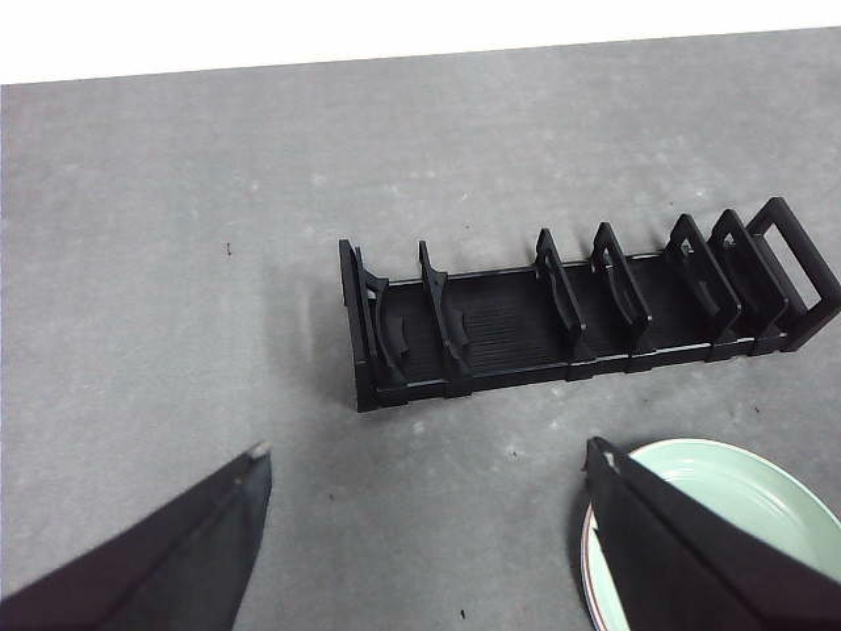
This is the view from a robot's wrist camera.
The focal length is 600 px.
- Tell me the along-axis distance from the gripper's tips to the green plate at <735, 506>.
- 27.7cm
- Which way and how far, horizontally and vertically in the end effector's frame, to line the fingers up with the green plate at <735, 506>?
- 23.4cm to the right / 22.9cm down
